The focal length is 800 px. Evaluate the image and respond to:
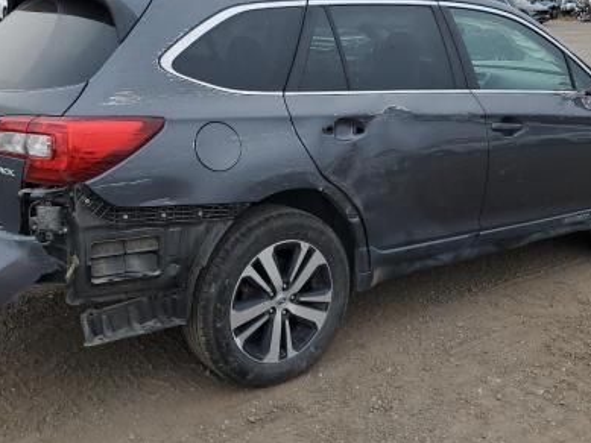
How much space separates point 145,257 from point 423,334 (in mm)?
1575

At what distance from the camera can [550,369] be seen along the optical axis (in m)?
3.62

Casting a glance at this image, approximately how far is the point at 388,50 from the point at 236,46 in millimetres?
803

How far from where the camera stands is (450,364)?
364cm

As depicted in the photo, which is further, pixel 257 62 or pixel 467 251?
pixel 467 251

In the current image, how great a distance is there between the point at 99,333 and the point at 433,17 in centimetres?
216

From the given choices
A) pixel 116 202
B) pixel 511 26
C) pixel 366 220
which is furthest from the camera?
pixel 511 26

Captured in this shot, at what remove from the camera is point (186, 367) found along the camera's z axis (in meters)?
3.55

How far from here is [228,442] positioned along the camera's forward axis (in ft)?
9.97

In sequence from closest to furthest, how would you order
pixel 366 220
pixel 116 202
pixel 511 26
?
pixel 116 202
pixel 366 220
pixel 511 26

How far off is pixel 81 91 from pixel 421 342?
1.98 m

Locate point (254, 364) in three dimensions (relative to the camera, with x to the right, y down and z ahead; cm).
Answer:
(-17, 58, 329)

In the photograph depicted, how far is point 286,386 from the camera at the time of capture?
3.43 meters

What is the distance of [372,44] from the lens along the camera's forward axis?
3606 mm

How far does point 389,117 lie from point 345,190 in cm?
40

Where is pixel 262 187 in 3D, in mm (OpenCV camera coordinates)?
(-130, -133, 3117)

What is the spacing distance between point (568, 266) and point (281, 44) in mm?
2503

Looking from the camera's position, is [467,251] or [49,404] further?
[467,251]

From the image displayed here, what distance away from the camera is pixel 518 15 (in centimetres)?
421

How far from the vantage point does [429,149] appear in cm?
363

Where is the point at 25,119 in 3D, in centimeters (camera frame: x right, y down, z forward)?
(-96, -36, 283)

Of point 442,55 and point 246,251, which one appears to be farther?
point 442,55

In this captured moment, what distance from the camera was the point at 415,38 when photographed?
3770mm
